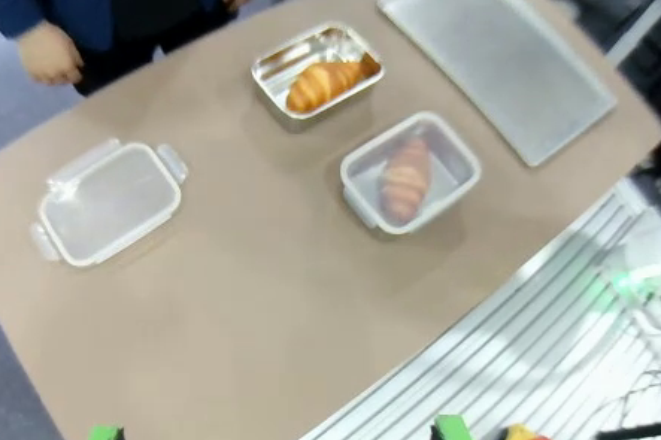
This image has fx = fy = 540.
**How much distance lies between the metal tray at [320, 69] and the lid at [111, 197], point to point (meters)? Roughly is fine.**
about 0.36 meters

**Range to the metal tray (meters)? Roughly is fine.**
about 0.77 meters

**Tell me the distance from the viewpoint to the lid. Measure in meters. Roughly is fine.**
about 0.73 meters

